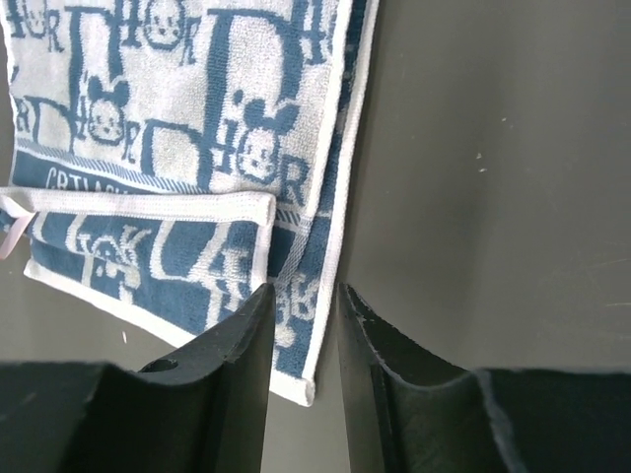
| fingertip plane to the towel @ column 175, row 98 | 101 mm |
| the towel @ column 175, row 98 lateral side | left |
